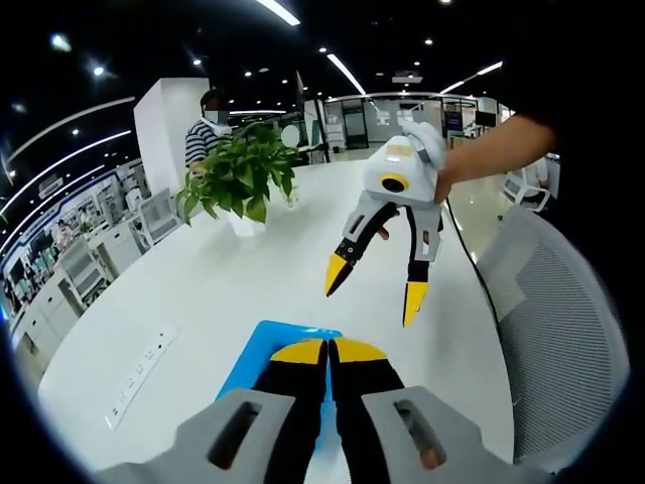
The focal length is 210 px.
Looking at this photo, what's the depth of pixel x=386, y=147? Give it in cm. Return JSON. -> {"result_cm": 18.4}
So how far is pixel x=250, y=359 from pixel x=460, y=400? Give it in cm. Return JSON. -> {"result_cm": 28.0}
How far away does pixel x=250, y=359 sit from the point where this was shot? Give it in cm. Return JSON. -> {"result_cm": 24.2}
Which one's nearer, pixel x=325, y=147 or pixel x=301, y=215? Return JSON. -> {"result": "pixel x=301, y=215"}
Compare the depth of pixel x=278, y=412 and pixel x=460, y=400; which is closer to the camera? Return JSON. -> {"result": "pixel x=278, y=412"}
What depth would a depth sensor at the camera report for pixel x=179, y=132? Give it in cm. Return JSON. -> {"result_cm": 219.1}
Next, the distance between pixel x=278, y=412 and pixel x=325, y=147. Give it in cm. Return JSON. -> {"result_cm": 204.2}
